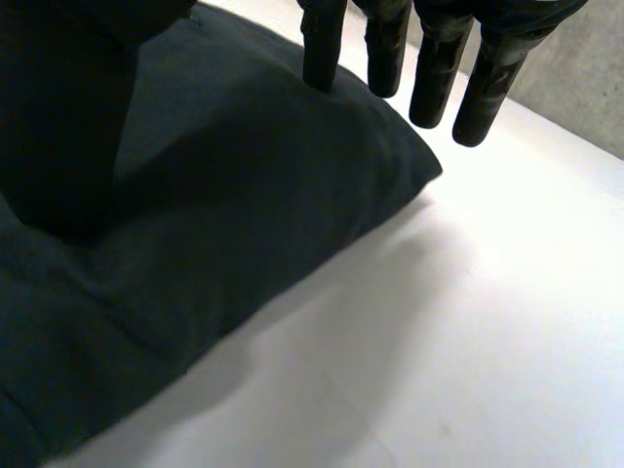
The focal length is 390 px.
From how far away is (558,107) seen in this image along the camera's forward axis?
0.524 metres

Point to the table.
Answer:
[468,322]

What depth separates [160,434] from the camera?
110 millimetres

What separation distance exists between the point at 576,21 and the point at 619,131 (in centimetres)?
15.0

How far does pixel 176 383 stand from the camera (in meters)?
0.123

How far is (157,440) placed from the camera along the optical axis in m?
0.109

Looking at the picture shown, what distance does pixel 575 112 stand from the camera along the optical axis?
1.677ft

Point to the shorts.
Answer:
[225, 205]

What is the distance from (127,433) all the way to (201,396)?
0.073 ft

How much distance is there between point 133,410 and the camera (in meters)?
0.113

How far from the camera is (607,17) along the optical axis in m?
0.463

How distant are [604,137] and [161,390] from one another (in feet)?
1.964

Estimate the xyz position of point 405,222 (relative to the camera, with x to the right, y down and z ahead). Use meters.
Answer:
(0.057, -0.005, 0.225)

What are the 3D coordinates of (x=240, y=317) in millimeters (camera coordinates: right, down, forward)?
(-25, 32, 143)

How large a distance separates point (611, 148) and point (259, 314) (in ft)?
1.818

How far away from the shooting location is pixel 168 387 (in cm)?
12.1
